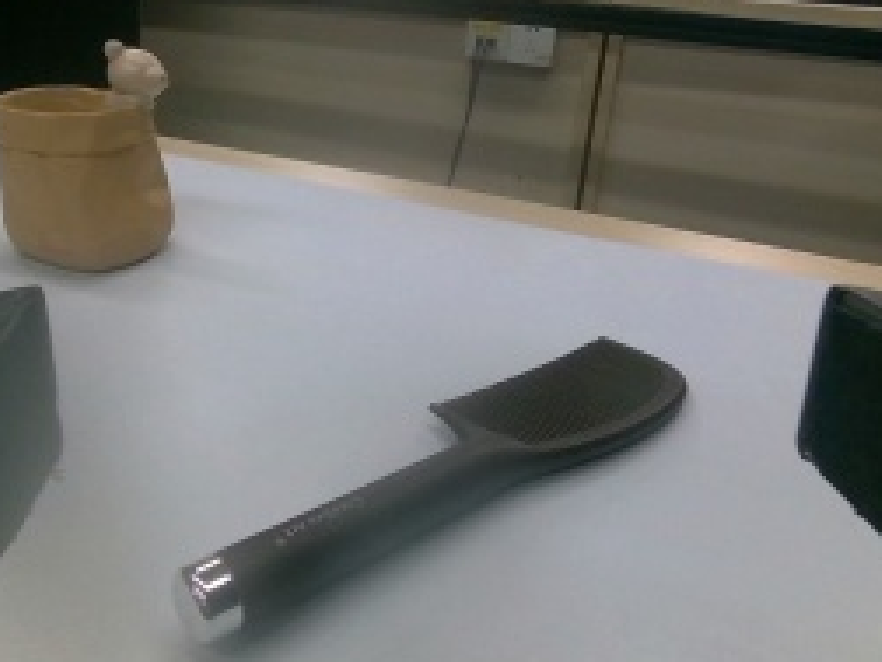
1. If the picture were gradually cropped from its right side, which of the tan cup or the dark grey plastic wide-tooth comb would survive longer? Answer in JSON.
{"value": "the tan cup"}
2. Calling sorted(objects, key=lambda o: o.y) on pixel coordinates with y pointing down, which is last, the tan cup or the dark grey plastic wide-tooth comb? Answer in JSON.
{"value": "the dark grey plastic wide-tooth comb"}
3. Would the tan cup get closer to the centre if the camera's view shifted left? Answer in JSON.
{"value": "yes"}
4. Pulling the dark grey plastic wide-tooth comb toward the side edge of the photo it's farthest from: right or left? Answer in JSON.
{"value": "left"}
